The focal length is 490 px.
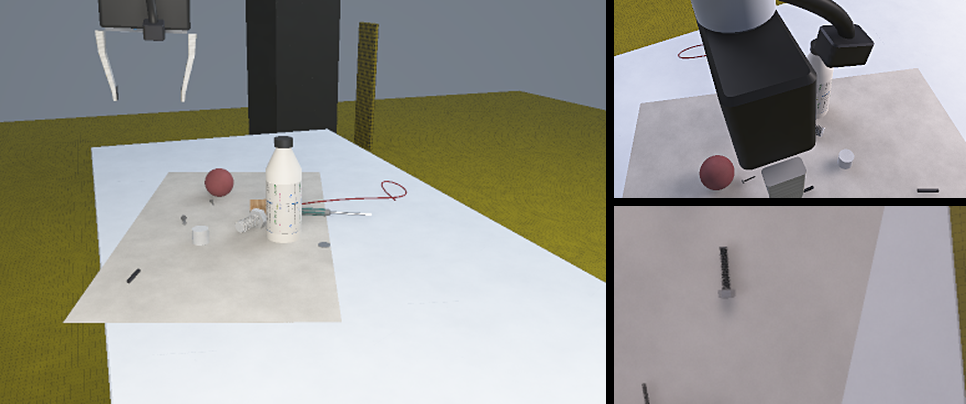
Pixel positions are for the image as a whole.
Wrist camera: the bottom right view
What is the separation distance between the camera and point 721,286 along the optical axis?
310 millimetres

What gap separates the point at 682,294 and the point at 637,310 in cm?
3.1

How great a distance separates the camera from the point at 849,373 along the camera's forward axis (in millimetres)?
320

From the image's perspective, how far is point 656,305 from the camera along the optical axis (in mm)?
309

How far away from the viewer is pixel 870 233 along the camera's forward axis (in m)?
0.312

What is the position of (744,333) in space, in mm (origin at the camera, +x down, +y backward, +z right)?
(19, -314, -29)

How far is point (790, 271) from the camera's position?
0.311 metres

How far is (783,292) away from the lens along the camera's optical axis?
12.30 inches

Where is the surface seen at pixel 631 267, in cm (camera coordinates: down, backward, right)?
(-2.3, -30.6, -9.9)

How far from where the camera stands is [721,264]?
309 mm

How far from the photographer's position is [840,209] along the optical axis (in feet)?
1.014
